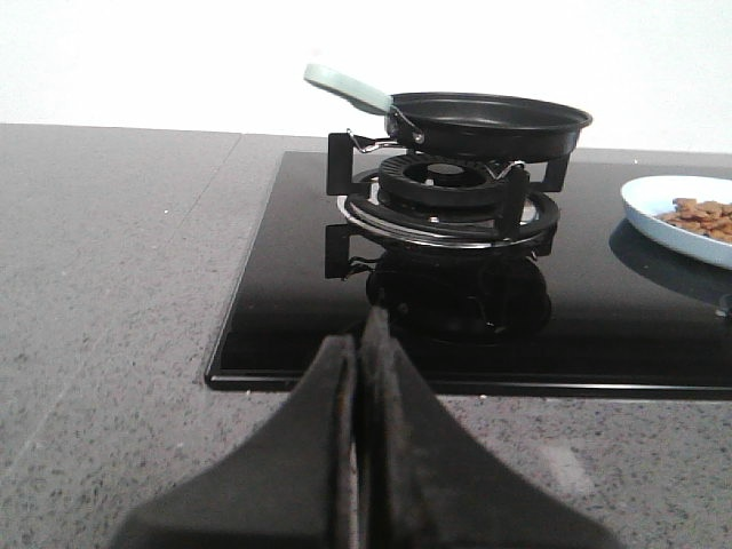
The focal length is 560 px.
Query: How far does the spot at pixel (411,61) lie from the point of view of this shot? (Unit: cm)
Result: 69.3
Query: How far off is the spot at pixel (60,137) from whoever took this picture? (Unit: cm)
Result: 64.8
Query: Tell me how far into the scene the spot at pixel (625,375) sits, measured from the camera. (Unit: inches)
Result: 10.8
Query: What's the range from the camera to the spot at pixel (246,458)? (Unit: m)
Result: 0.070
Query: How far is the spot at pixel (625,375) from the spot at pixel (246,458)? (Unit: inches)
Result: 9.8
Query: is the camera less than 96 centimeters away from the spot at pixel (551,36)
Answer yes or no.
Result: yes
